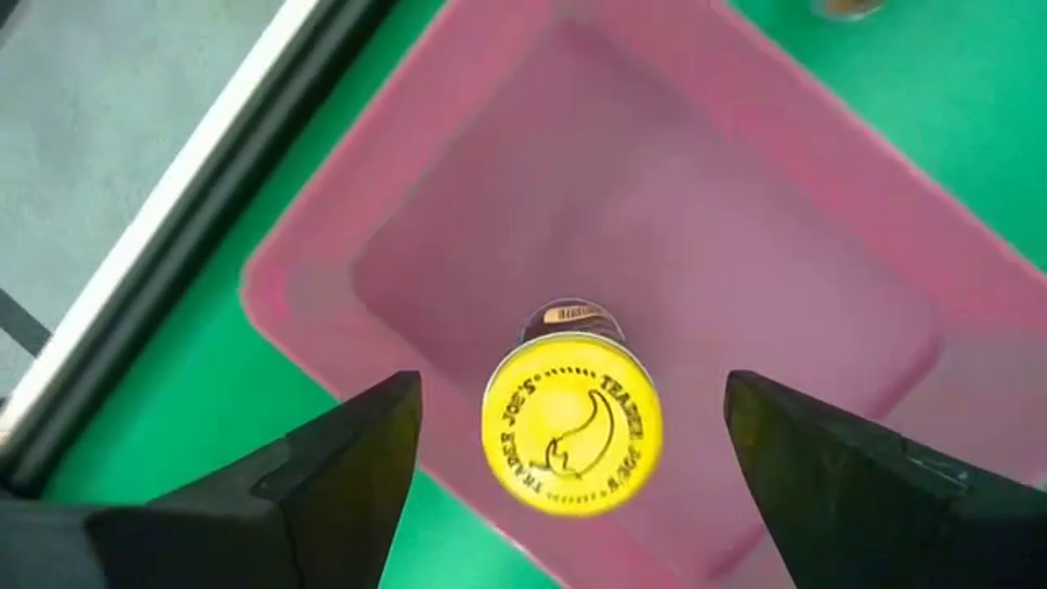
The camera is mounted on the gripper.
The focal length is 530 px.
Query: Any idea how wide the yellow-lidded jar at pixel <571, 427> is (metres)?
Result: 0.048 metres
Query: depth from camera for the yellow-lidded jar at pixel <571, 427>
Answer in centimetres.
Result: 14.0 centimetres
